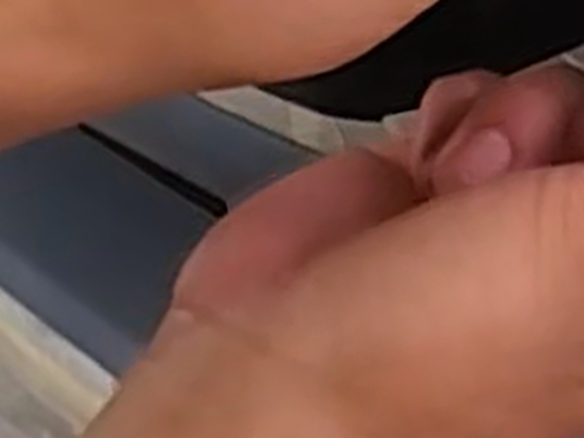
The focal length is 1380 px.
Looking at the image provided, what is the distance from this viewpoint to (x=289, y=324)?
238 mm

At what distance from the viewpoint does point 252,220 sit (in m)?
0.263

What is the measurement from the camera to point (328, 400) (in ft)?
0.751

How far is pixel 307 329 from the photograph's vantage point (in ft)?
0.770

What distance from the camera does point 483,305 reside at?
223 millimetres

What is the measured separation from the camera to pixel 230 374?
0.793 feet

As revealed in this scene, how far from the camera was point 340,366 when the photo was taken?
0.750 feet

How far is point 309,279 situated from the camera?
24.0 cm

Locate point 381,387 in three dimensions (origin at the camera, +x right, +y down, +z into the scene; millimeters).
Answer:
(15, 27, 226)

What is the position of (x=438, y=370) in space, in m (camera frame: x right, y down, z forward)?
(0.024, 0.024, 0.225)

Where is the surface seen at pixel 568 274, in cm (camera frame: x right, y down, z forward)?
(4.5, 0.9, 22.3)

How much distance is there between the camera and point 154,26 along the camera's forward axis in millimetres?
205
